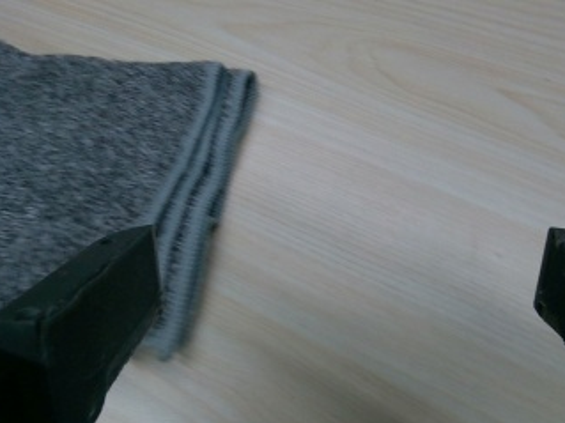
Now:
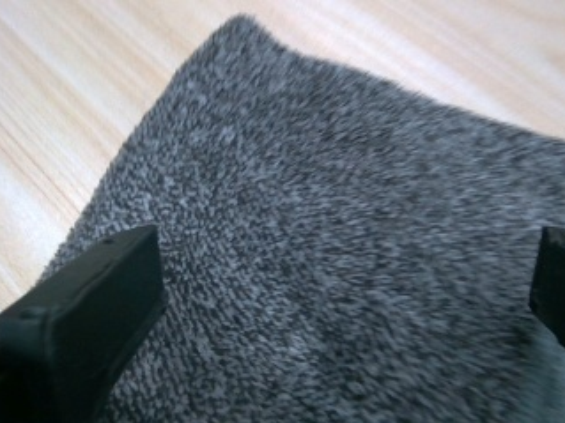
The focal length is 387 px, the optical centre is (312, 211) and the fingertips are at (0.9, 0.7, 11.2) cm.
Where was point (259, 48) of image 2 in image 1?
[5, 56]
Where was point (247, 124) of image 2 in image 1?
out of view
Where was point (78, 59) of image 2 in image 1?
out of view
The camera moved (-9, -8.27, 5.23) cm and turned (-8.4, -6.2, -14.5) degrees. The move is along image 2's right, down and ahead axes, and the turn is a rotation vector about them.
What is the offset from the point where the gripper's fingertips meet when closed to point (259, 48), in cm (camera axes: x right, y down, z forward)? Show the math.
In image 1: (5, 56)
Lens distortion: small
Corrected for the turn = (5, 56) rotated by (8.4, 6.2, 14.5) degrees = (100, -70)
Shift in x = 100 − 259 = -159 px
Pixels from centre = 100 − 312 = -212 px
Depth = (focal length × move right − pixels from centre × move ahead) / shift = (387 × (-9) − (-212) × 5.23) / (-159) = (-3483 − (-1108.76)) / (-159) = -2374.24 / (-159) = 14.9 cm
Right of the camera = (x − centre x) × depth / focal length = (259 − 312) × 14.9 / 387 = -2.0 cm
Down from the camera = (y − centre y) × depth / focal length = (48 − 211) × 14.9 / 387 = -6.3 cm
Offset = (right, down, depth) − fingertips = (-2.0, -6.3, 14.9) − (0.9, 0.7, 11.2) = (-2.9, -7.0, 3.7) cm
Would closing now pinch that exact spot? no
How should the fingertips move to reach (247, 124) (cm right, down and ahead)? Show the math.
In image 1: out of view, so can't triangulate
Depth ≈ 12.7 cm
Right of the camera = (x − centre x) × depth / focal length = (247 − 312) × 12.7 / 387 = -2.1 cm
Down from the camera = (y − centre y) × depth / focal length = (124 − 211) × 12.7 / 387 = -2.9 cm
Offset = (right, down, depth) − fingertips = (-2.1, -2.9, 12.7) − (0.9, 0.7, 11.2) = (-3.0, -3.6, 1.5) cm
Would closing now pinch that exact spot? no
